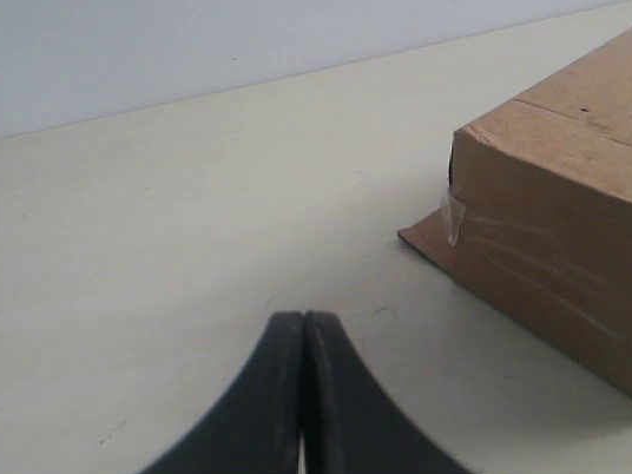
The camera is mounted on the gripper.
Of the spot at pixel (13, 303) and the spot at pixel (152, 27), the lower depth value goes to the spot at pixel (13, 303).
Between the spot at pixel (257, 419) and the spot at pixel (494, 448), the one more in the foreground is the spot at pixel (257, 419).
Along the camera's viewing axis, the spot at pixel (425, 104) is 55 cm out.
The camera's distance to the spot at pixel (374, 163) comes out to 49 cm.
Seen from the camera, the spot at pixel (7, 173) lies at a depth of 59 cm.
